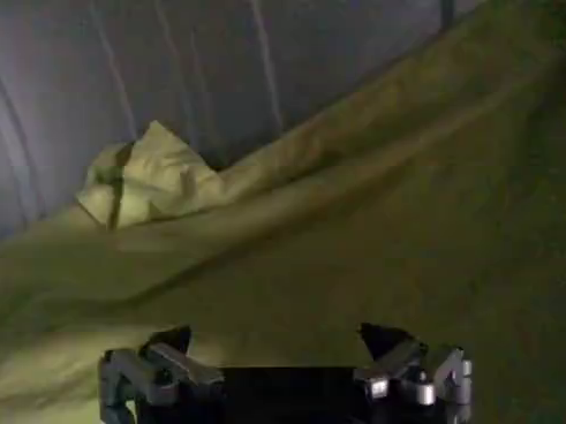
- The spot at (292, 245) is less than 3 in from camera, true? (Y/N)
- N
- Compute the depth of the spot at (378, 218) in camera coordinates. (in inches) Use a full sentence.
- The camera sees the spot at (378, 218) at a depth of 7.5 in.
- Check: the spot at (454, 214) nearer than 16 in to camera? (Y/N)
- Y
- Say the depth of the spot at (454, 156). (in inches) Use a full sentence.
- The range from the camera to the spot at (454, 156) is 7.6 in.
- Looking at this photo, what's the depth of the spot at (368, 222), in inches? Use a full sentence.
- Measured from the camera, the spot at (368, 222) is 7.5 in away.
- How far is the spot at (503, 165) from me, looking through this camera, in inches? Use a full sentence.
- The camera is separated from the spot at (503, 165) by 7.6 in.
- Any idea how far the spot at (503, 165) is from the spot at (454, 156), in inches? Use a full sentence.
- The distance from the spot at (503, 165) to the spot at (454, 156) is 0.9 in.
